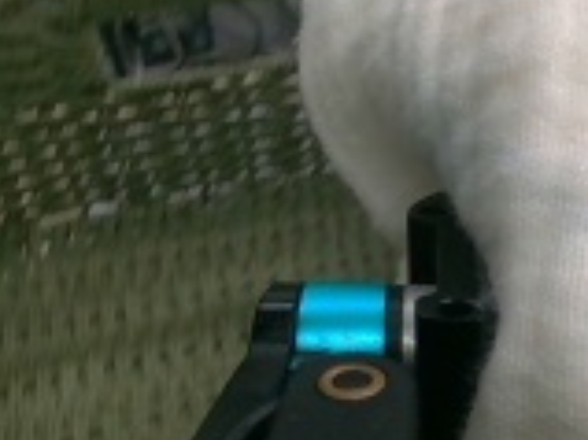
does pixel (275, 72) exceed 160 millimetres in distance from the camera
yes
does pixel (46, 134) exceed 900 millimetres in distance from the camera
no
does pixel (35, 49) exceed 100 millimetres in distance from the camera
yes
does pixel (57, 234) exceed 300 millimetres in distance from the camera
yes
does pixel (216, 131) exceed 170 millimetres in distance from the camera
yes
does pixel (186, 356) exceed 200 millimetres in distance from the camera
yes
